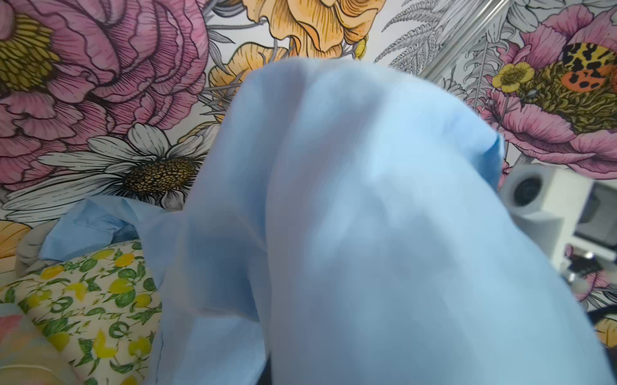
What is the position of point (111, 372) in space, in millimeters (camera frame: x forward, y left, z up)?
(236, 207, -192)

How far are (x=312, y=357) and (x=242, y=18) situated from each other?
0.314 metres

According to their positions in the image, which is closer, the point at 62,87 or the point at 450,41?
the point at 62,87

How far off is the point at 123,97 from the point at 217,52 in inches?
4.74

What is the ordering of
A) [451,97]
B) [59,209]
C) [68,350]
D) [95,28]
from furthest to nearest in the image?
[59,209] → [68,350] → [95,28] → [451,97]

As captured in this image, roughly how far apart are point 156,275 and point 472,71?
2.500 feet

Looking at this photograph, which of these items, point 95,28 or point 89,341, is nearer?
point 95,28

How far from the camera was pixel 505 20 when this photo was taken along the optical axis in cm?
47.5

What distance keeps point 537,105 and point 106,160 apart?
0.794 metres

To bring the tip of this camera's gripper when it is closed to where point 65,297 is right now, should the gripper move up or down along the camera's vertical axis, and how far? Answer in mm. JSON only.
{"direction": "down", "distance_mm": 76}

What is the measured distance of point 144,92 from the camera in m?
0.261

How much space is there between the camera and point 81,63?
21.2 centimetres

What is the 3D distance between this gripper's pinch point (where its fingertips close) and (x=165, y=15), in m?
0.283

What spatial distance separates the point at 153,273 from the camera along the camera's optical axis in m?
0.319

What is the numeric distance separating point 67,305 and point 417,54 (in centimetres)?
73.3

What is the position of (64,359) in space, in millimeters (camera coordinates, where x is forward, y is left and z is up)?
(217, 238, -164)

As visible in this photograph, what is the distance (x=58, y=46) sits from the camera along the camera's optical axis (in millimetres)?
196

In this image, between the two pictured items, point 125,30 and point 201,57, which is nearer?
point 125,30

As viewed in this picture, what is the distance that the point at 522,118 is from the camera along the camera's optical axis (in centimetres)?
47.4

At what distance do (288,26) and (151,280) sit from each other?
394 mm

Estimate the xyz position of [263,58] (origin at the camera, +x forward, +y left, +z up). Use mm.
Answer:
(310, 54, 171)

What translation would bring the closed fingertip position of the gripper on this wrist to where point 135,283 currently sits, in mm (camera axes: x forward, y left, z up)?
(208, 231, -77)

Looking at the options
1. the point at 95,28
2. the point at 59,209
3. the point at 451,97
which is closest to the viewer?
the point at 451,97

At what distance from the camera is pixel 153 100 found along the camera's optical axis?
273 mm

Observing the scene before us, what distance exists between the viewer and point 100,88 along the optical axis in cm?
23.5

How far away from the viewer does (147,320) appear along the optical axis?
282 millimetres

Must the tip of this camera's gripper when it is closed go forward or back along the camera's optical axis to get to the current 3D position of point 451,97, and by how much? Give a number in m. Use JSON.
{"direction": "back", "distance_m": 0.022}
